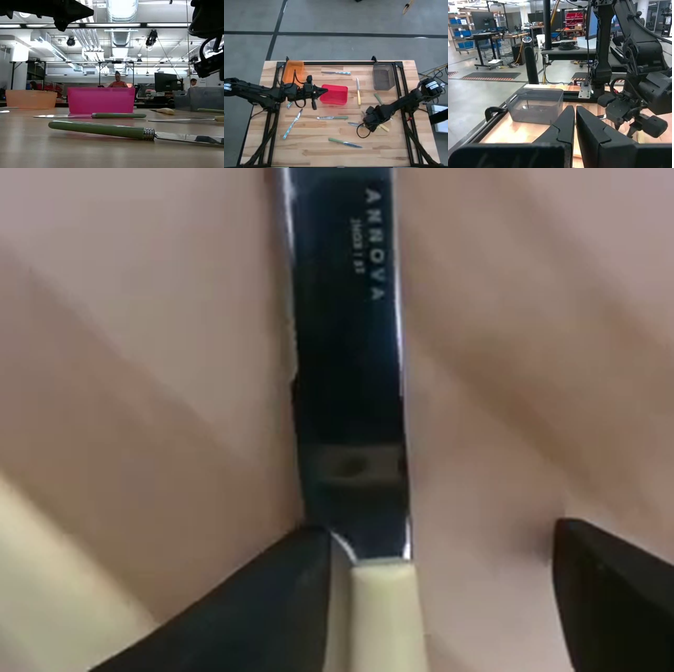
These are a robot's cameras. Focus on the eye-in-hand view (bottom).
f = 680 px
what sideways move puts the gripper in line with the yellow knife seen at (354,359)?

0.016 m to the left

